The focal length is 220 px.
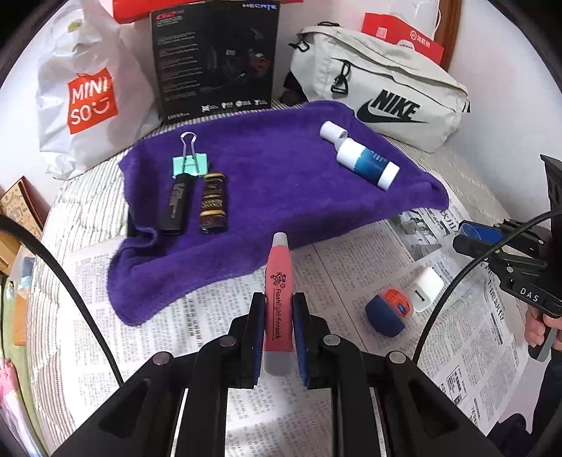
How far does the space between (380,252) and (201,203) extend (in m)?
0.182

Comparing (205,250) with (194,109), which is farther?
(194,109)

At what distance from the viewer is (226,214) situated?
0.202m

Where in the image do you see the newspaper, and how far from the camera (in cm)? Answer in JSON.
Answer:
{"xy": [351, 281], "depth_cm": 17.7}

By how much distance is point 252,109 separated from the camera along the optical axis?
0.361 metres

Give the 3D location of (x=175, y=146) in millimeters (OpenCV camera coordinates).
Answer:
(-136, -131, 243)

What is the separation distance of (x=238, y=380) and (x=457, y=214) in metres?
0.346

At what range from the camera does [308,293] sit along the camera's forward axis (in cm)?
17.0

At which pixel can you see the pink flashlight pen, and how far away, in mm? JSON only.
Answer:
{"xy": [278, 299], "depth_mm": 118}

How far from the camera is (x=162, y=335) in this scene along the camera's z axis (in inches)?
5.50

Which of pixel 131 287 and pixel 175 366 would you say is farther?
pixel 131 287

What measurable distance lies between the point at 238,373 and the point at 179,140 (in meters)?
0.281

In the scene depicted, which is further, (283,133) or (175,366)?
(283,133)

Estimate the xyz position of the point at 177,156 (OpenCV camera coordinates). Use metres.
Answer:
(-0.132, -0.116, 0.246)

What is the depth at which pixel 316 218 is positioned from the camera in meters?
0.166

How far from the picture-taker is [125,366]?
0.118m

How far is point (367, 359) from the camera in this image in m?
0.071

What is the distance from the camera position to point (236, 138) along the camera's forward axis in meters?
0.274

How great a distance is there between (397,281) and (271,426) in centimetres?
16.2
